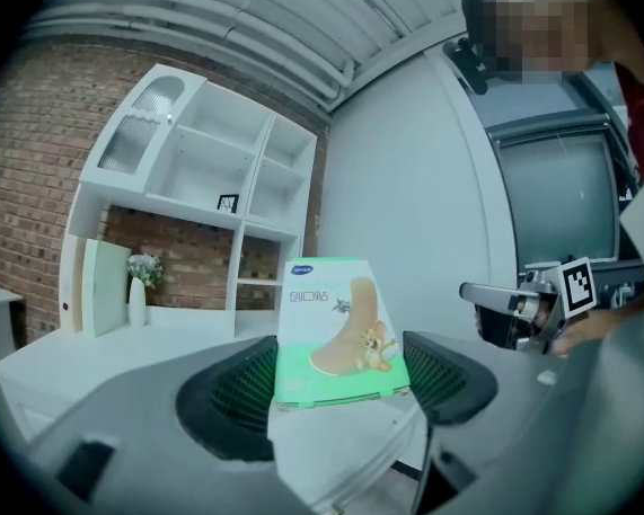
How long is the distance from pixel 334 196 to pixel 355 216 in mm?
300

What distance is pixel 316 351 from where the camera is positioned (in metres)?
0.083

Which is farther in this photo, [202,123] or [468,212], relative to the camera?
[202,123]

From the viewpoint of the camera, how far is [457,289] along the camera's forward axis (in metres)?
0.533

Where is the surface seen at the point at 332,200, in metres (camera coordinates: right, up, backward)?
(0.072, 0.428, -1.223)

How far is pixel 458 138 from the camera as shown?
1.810 feet

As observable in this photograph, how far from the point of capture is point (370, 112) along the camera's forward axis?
1.024m

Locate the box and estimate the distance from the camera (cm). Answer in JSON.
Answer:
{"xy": [337, 331], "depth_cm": 8.9}

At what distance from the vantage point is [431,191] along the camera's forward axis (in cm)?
65.9

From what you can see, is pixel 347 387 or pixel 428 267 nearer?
pixel 347 387

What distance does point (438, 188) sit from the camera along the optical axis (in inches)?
24.92

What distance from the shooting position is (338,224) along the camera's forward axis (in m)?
1.124

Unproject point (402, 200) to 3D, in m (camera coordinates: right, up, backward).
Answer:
(0.399, 0.291, -0.777)

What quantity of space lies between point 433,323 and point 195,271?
114.1 cm

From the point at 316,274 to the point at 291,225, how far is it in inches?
33.54

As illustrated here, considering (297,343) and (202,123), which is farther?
(202,123)

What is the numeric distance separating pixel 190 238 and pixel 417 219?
1127 mm

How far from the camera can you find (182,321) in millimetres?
655
